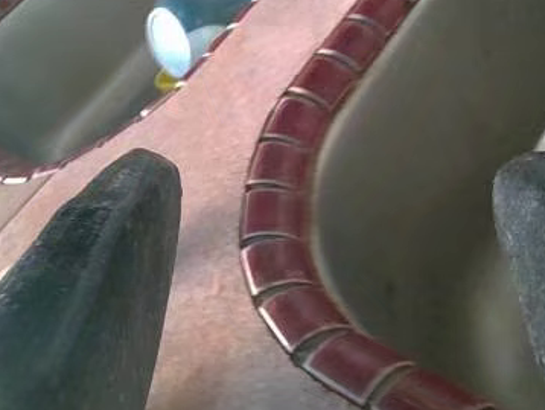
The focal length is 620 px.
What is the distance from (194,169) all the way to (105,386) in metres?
0.147

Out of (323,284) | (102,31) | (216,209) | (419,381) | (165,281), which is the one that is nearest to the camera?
(165,281)

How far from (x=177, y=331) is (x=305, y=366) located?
1.66 inches

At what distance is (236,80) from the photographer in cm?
23.8

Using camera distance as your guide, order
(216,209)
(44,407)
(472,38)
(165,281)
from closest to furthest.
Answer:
(44,407), (165,281), (216,209), (472,38)

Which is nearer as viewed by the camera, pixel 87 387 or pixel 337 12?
pixel 87 387

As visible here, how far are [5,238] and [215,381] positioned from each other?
14.7 centimetres

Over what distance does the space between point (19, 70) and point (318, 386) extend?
0.552 meters

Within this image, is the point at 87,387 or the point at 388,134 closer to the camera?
the point at 87,387

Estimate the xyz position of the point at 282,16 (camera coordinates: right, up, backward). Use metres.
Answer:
(0.004, 0.080, -0.253)

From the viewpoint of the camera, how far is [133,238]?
80mm

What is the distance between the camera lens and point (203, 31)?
16.78 inches

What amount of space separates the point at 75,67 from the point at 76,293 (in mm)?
608

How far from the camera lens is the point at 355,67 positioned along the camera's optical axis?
21.4 cm

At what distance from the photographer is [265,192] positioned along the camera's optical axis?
0.619ft

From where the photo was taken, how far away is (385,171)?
23.0cm

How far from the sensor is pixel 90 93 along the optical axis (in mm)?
639

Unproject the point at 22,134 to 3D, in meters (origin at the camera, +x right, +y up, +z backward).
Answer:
(-0.242, 0.069, -0.600)

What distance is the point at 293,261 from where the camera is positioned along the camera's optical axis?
17.2 centimetres

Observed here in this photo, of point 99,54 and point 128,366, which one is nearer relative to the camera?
point 128,366

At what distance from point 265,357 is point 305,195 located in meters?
0.062

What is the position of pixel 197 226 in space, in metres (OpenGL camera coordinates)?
(-0.023, -0.006, -0.192)

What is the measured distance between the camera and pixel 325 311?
0.156 meters
